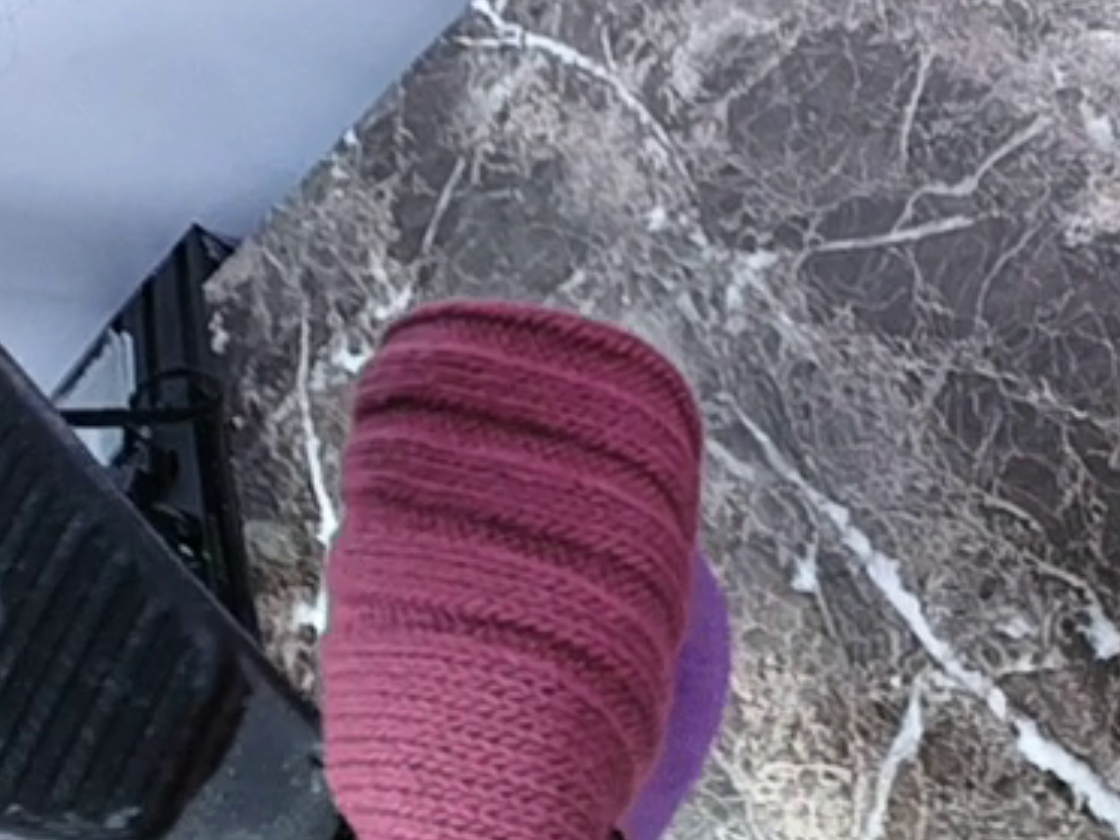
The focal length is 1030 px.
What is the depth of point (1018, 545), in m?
0.192
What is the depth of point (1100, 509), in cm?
18.3
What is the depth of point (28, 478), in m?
0.061
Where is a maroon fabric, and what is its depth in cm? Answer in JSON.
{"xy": [523, 448], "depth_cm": 9.2}
